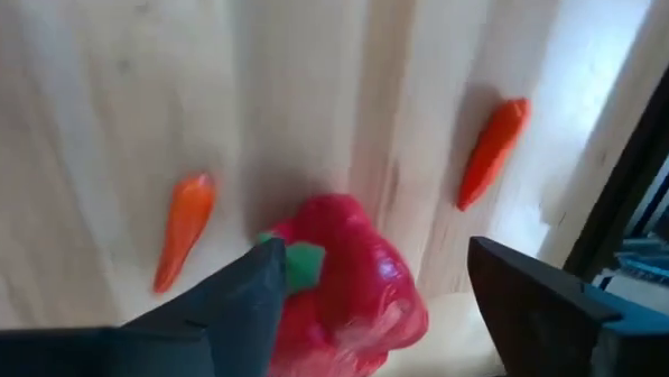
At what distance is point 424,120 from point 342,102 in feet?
0.117

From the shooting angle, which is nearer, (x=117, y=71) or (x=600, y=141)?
(x=117, y=71)

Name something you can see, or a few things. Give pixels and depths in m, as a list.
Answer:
- green stem (304, 259): 0.124 m

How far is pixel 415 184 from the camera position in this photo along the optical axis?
0.163 metres

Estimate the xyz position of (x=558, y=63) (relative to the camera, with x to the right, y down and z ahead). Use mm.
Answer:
(93, -52, 146)

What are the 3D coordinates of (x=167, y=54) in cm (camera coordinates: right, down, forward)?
(-5.3, -4.2, 11.7)

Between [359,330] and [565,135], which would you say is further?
[565,135]

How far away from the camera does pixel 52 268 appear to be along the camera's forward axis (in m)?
0.148

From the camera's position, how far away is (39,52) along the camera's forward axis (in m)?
0.110

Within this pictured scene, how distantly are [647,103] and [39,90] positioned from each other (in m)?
0.245

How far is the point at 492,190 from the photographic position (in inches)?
6.85

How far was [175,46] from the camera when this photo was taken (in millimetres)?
116

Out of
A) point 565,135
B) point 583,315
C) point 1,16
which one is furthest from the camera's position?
point 565,135

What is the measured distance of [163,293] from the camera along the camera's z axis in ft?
0.543

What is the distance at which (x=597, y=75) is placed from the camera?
0.152m

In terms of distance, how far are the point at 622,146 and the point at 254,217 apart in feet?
0.601

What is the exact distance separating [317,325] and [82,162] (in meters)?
0.098

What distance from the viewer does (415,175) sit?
0.161m
